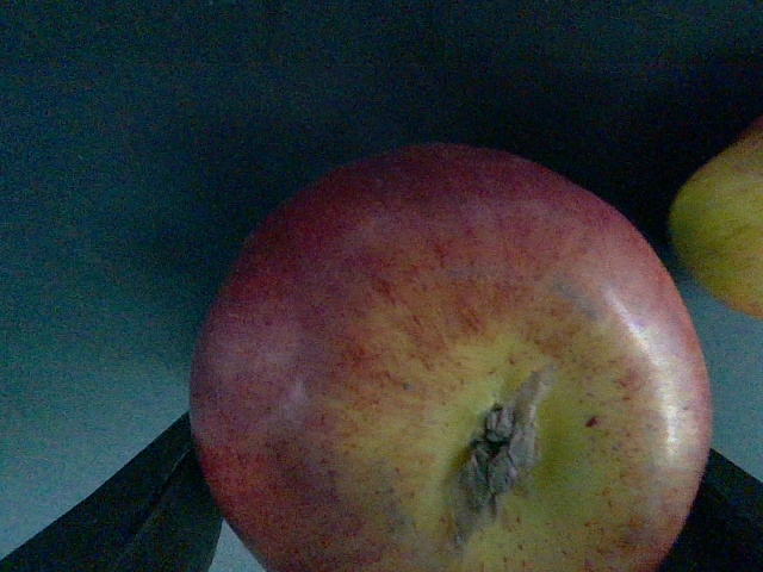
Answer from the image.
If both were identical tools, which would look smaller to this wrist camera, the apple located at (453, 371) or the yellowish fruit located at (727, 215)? The yellowish fruit.
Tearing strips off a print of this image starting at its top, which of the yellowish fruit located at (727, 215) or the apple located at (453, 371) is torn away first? The yellowish fruit.
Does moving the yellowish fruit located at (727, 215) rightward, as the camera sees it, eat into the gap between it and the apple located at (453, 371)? No.
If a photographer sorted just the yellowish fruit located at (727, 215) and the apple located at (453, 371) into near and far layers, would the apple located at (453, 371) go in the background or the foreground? The foreground.
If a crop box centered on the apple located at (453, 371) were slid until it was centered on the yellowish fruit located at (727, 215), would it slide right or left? Right.
